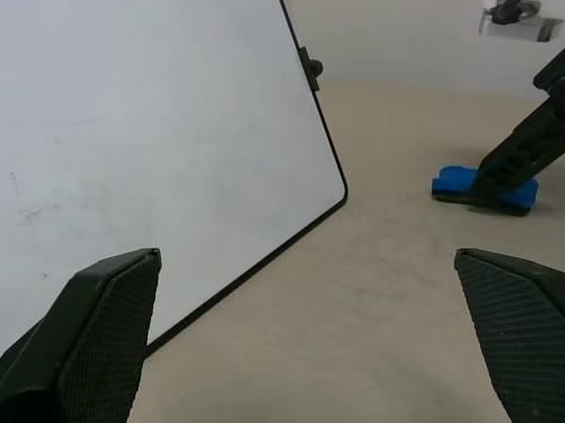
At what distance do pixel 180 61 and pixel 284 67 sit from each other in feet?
0.260

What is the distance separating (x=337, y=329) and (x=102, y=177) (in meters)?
0.128

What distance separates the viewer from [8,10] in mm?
175

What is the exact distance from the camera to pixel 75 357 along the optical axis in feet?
0.198

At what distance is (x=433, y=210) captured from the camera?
314mm

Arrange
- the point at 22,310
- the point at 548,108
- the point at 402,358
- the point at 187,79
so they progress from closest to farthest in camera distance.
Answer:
the point at 22,310 → the point at 402,358 → the point at 187,79 → the point at 548,108

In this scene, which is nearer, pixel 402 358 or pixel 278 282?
pixel 402 358

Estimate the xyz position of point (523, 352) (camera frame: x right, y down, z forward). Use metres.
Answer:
(0.042, 0.025, 0.079)

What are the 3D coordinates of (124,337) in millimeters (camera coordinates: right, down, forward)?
(-28, 22, 78)

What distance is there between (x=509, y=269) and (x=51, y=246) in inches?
6.45

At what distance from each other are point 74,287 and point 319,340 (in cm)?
14.8

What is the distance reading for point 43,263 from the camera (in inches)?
6.80

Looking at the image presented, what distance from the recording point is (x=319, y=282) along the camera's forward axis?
24.4 cm

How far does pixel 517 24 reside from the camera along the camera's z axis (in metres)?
0.269

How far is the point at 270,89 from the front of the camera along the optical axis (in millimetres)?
279

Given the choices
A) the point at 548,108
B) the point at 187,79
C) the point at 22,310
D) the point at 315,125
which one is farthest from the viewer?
the point at 315,125

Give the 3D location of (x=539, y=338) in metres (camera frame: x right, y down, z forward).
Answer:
(0.042, 0.021, 0.074)

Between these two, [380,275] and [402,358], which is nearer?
[402,358]

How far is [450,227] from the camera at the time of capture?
291mm

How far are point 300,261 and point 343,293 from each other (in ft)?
0.127

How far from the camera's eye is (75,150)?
0.188 metres

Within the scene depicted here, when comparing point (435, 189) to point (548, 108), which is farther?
point (435, 189)
